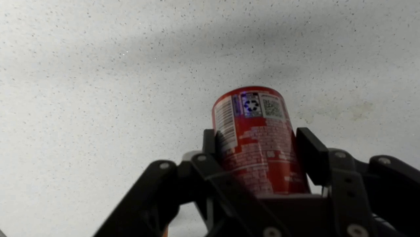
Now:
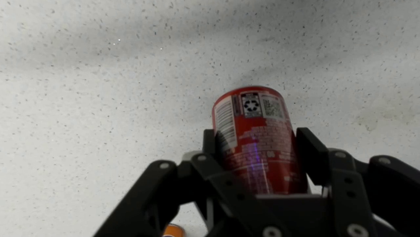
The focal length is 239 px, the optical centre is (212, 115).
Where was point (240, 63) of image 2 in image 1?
[209, 70]
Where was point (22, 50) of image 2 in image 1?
[61, 57]
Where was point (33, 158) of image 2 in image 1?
[57, 136]
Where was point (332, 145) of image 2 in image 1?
hidden
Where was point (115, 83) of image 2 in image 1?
[122, 81]
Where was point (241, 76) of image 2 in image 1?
[211, 79]
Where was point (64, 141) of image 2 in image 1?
[82, 124]
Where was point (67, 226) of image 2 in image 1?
[76, 196]
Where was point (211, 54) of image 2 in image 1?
[190, 63]
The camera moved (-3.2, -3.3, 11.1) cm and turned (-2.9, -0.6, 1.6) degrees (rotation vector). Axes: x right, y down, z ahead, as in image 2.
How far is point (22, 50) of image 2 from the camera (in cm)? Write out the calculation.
In image 1: (61, 57)
Lens distortion: small
Without the rotation = (61, 57) rotated by (2.9, 0.6, -1.6) degrees = (61, 49)
Parallax in x = 61 − 22 = 39 px
Pixels from centre = 61 − 212 = -151 px
Depth = (focal length × move right − pixels from centre × move ahead) / parallax = (239 × (-3.2) − (-151) × 11.1) / 39 = (-764.8 − (-1676.1)) / 39 = 911.3 / 39 = 23.4 cm
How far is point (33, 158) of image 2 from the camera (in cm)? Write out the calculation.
In image 1: (57, 136)
Lens distortion: small
Without the rotation = (57, 136) rotated by (2.9, 0.6, -1.6) degrees = (62, 128)
Parallax in y = 128 − 158 = -30 px
Pixels from centre = 128 − 115 = 13 px
Depth = (focal length × move down − pixels from centre × move ahead) / parallax = (239 × (-3.3) − 13 × 11.1) / (-30) = (-788.7 − 144.3) / (-30) = -933 / (-30) = 31.1 cm
